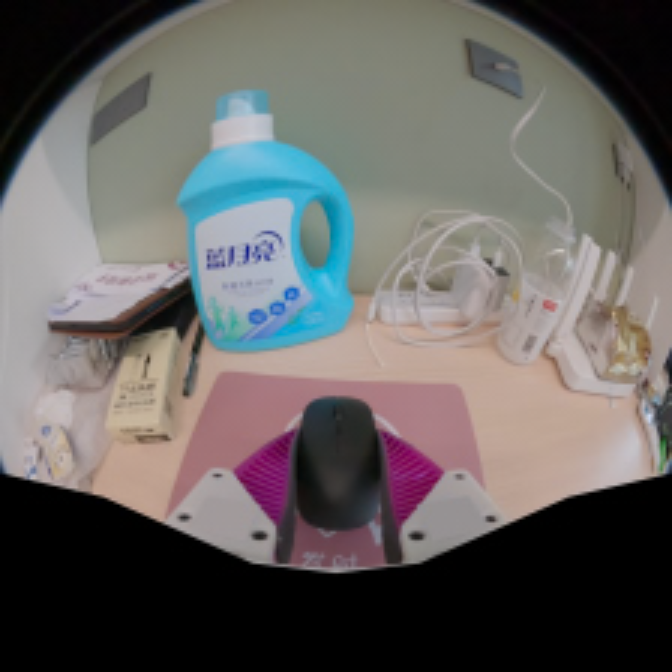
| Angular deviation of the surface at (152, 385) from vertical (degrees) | 88 |
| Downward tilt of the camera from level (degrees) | 40 |
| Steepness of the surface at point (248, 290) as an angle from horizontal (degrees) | 88 |
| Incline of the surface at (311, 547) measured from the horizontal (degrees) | 1 |
